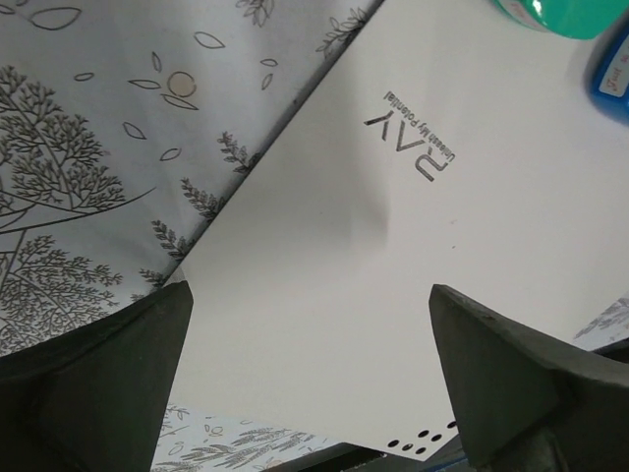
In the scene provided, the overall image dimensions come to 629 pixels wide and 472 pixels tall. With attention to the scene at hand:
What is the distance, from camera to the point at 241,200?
144 millimetres

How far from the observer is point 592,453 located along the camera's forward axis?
64mm

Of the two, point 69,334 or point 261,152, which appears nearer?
point 69,334

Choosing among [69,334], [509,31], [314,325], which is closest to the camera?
[69,334]

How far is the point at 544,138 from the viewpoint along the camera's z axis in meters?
0.169

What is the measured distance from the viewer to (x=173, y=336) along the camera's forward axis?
134mm

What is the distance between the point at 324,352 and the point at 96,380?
0.418ft

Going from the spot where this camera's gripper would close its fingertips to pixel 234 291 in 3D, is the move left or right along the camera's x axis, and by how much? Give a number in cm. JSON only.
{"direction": "left", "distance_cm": 2.9}

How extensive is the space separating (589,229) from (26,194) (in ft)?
0.779

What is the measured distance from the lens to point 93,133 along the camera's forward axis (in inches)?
4.67

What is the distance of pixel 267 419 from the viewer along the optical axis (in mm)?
217

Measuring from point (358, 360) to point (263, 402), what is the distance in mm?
51

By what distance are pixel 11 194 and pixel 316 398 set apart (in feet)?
0.538

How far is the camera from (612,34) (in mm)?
153

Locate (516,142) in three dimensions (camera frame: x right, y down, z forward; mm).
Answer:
(80, -37, 166)

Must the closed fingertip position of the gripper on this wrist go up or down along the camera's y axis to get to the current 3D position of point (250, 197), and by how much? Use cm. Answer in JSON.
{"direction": "up", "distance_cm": 3.4}

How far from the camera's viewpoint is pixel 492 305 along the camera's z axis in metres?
0.221

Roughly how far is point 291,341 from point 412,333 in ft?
0.210

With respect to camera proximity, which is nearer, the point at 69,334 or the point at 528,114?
the point at 69,334

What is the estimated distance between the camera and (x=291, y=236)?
0.521 feet

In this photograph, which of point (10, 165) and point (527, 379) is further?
point (10, 165)

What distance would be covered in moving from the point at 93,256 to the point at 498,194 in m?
0.158

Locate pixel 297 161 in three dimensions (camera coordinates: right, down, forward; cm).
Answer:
(-0.6, -2.5, 14.3)

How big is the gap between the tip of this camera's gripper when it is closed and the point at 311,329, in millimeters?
46

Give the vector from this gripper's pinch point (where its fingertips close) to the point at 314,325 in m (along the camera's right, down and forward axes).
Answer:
(0.002, 0.020, 0.040)

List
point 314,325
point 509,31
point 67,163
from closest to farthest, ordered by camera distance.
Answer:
1. point 67,163
2. point 509,31
3. point 314,325

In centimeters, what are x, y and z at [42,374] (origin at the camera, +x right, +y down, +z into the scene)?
(-4.6, 2.3, 7.1)
